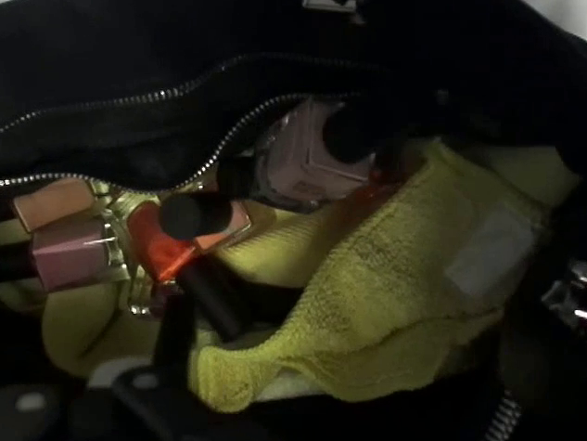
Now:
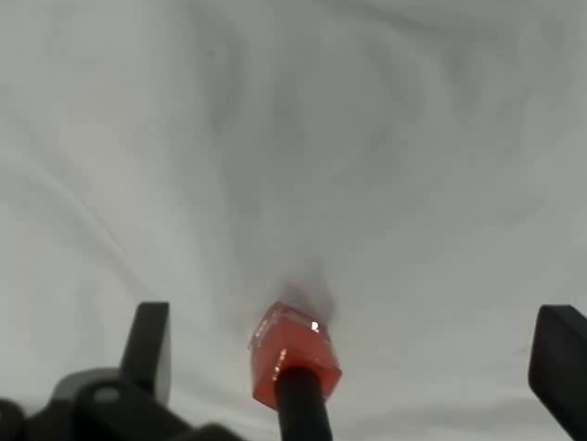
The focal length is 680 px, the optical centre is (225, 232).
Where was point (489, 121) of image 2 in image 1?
out of view
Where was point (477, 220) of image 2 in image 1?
out of view
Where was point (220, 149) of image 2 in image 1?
out of view
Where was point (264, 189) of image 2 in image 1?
out of view
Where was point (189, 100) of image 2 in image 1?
out of view
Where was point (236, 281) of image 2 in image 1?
out of view
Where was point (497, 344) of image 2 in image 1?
out of view
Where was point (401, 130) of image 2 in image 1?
out of view
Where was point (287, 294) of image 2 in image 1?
out of view
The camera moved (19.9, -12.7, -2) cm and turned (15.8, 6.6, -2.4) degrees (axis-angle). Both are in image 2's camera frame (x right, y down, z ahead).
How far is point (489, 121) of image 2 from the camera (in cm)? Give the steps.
Match in image 1: out of view, so can't triangulate
Estimated depth ≈ 27.5 cm
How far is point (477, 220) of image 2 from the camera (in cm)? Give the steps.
Match in image 1: out of view, so can't triangulate
Estimated depth ≈ 28.9 cm
